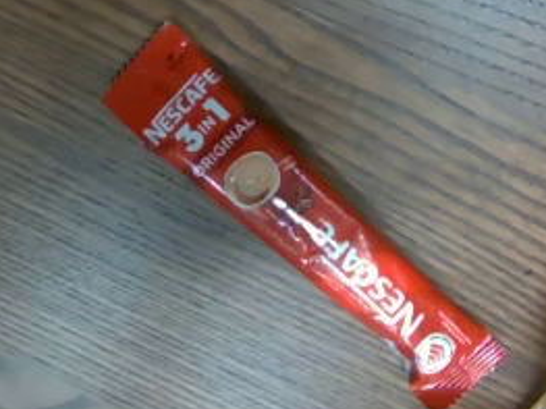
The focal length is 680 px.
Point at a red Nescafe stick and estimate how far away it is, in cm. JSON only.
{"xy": [173, 98], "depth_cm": 20.8}
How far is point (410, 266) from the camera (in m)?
0.221
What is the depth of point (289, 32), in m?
0.208
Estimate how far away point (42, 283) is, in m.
0.241
